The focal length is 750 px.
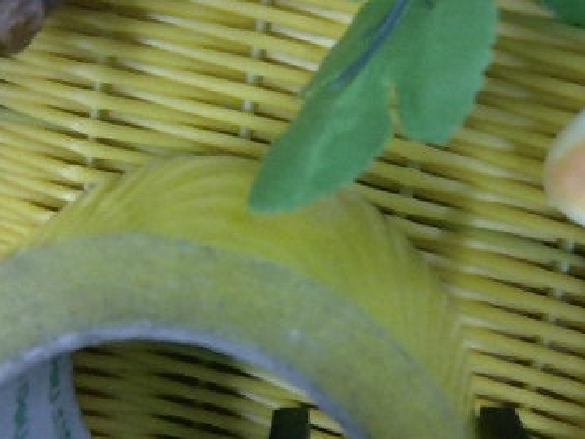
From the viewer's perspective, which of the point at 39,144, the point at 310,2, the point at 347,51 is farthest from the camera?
the point at 39,144

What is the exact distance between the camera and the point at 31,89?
164mm

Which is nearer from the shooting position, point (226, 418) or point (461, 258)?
point (461, 258)

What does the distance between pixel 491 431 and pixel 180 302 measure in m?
0.07

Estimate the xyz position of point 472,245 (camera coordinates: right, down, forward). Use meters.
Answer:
(0.038, 0.005, 0.156)

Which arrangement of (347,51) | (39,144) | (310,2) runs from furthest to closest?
(39,144) → (310,2) → (347,51)

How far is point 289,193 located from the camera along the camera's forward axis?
11.6 cm

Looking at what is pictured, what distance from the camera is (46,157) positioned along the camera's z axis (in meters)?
0.17

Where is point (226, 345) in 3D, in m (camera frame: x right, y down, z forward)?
(-0.010, 0.019, 0.117)

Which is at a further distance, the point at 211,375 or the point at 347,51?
the point at 211,375

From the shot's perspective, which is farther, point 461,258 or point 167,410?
point 167,410

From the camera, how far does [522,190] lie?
0.15 meters

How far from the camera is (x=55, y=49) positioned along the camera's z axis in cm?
16.0

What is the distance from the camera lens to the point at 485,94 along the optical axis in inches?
5.75

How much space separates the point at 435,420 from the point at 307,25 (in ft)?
0.26

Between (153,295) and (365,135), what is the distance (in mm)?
40

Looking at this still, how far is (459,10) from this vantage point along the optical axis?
0.359 ft

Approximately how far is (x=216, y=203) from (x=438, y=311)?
0.155 ft

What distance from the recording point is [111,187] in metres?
0.15

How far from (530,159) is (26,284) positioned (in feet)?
0.31

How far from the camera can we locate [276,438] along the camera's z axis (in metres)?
0.14

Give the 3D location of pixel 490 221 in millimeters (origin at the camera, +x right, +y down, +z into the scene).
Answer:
(41, 0, 154)
